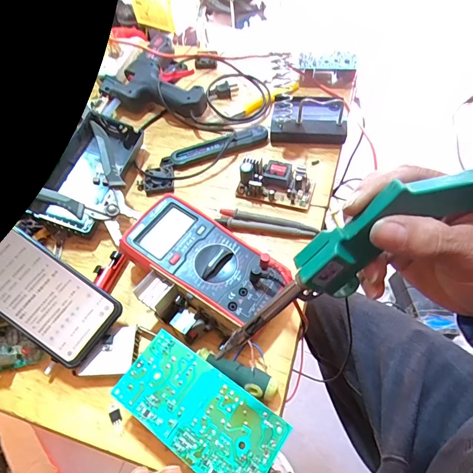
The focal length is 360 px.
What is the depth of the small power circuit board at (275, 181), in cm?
47.9
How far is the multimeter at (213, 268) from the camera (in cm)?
39.7
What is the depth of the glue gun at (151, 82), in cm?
59.1
